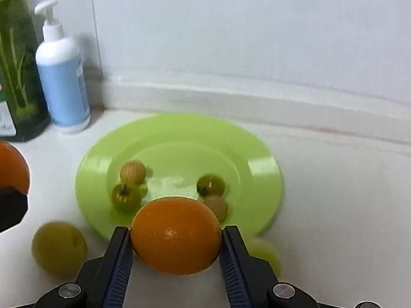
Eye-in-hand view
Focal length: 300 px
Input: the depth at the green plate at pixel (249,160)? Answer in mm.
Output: 336 millimeters, roughly.
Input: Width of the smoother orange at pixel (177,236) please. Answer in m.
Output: Approximately 0.035 meters.
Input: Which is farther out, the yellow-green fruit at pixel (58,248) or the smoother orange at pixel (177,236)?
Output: I'd go with the yellow-green fruit.
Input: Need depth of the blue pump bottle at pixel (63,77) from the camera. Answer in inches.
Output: 13.8 inches, roughly.
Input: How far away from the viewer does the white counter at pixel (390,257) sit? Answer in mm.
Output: Its depth is about 235 millimeters.
